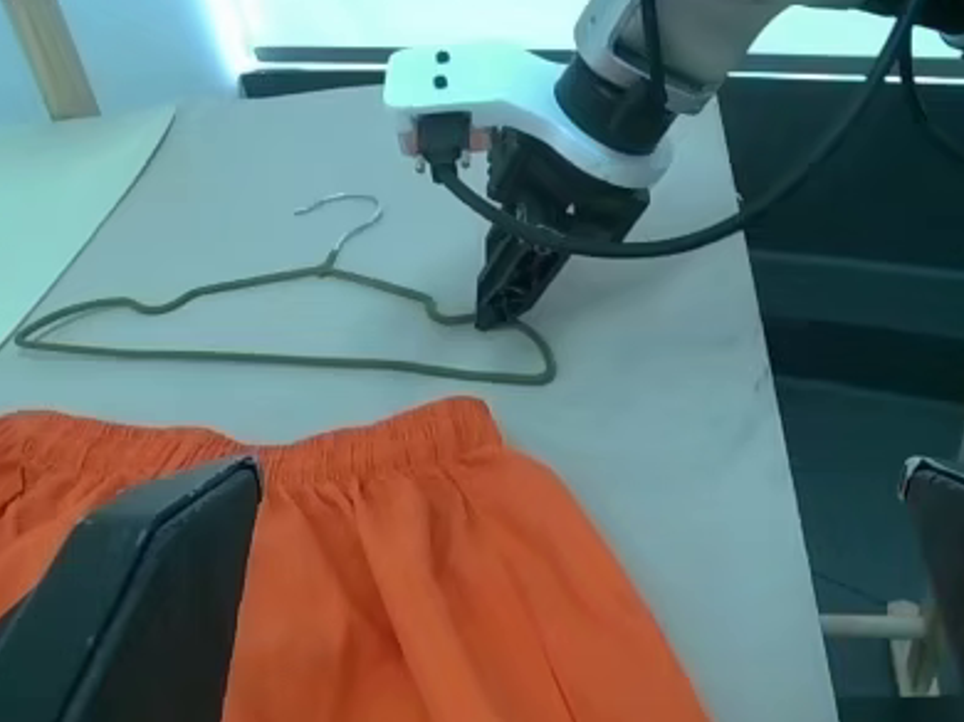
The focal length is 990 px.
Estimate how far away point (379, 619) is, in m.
0.321
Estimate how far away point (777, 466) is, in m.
0.383
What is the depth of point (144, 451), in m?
0.400
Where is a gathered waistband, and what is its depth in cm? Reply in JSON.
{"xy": [423, 438], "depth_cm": 37.7}
